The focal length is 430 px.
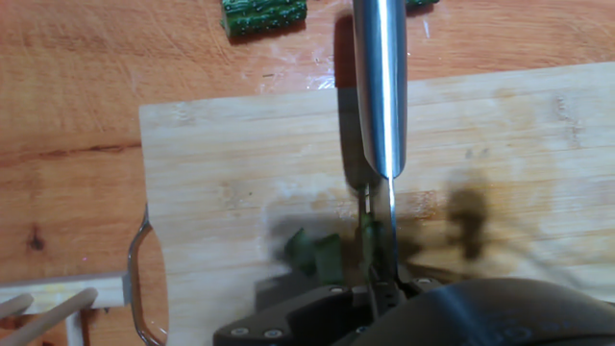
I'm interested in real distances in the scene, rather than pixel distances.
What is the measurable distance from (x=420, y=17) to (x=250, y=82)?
126 mm

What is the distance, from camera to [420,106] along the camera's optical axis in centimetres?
28.7

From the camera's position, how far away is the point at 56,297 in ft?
0.930

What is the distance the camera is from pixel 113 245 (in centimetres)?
30.3

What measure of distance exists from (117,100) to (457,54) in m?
0.238

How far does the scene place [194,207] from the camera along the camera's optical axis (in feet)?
0.940

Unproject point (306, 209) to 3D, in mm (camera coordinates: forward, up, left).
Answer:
(286, -23, 5)

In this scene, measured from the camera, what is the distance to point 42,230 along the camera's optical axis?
0.303 metres

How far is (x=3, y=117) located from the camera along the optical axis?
302 mm

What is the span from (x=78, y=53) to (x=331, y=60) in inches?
6.88

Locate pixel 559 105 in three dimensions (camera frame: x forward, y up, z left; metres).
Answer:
(0.288, 0.046, -0.162)

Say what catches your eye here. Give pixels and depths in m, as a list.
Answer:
- steel knife [380, 86]: 0.201 m
- shreds [318, 252]: 0.286 m

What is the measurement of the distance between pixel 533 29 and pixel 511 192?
0.116 metres

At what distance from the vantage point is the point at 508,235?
0.288 m

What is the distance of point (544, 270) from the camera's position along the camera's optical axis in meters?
0.288
